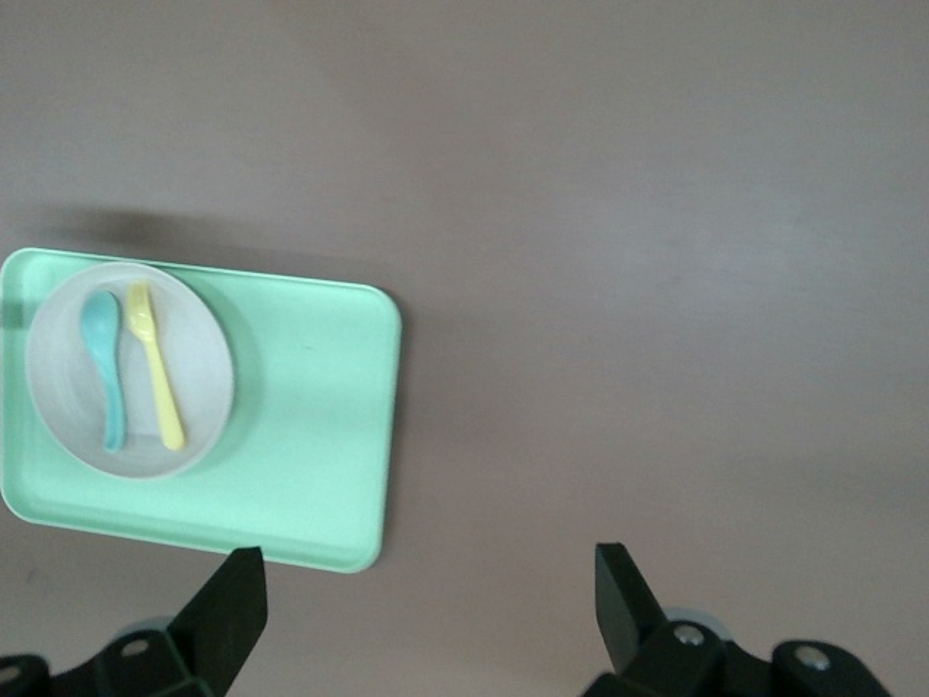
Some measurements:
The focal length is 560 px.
### How much reach is still needed along the approach axis to get level with the light-green tray at x=292, y=482?
35.1 centimeters.

### Is the light-green tray at x=292, y=482 on the gripper's right or left side?
Left.

